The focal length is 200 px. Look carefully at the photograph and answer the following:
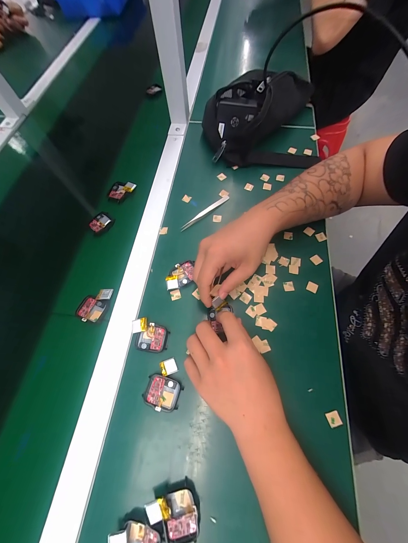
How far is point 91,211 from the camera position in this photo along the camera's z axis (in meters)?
0.88

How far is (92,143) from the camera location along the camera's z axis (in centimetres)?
125.9

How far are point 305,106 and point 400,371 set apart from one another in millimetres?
586

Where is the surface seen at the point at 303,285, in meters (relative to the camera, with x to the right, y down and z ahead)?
(0.161, 0.022, 0.329)

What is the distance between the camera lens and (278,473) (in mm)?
196

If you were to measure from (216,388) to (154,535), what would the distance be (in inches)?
6.62

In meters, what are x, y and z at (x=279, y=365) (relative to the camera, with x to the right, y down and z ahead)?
(0.105, 0.131, 0.285)

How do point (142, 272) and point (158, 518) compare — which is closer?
point (158, 518)

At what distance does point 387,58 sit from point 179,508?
132.9cm

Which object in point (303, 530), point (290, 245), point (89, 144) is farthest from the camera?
point (89, 144)

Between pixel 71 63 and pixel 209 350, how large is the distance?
1501 mm

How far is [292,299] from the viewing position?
319 mm

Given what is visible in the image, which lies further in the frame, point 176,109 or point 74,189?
point 74,189

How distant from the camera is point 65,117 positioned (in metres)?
1.20

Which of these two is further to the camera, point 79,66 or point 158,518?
point 79,66

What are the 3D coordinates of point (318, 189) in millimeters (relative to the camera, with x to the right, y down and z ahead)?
(170, -122, 303)

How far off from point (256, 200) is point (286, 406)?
0.34m

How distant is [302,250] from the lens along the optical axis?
1.167 ft

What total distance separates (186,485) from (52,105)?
5.501ft

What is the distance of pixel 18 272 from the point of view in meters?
0.89

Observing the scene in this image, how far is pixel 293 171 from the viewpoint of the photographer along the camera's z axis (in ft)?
1.39

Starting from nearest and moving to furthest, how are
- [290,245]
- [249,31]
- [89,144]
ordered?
[290,245]
[249,31]
[89,144]

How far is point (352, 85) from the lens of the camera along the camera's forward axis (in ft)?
2.56
